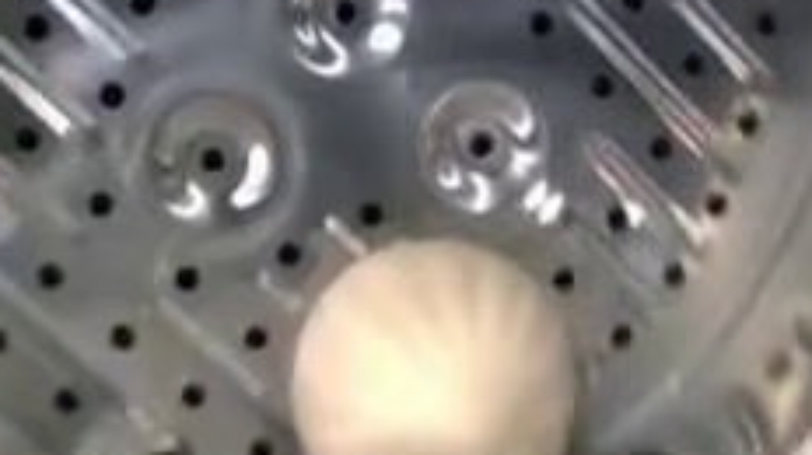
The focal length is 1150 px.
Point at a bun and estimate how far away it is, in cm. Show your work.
Location: (435, 379)
Opposite edges: (288, 388), (575, 388)
Apparent span = 575 - 288 = 287 px
True span ~ 7.2 cm
Depth = focal length * true span / apparent span = 1150 * 7.2 / 287 = 28.9 cm
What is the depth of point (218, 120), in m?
0.300
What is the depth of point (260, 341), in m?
0.314
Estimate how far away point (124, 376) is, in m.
0.303
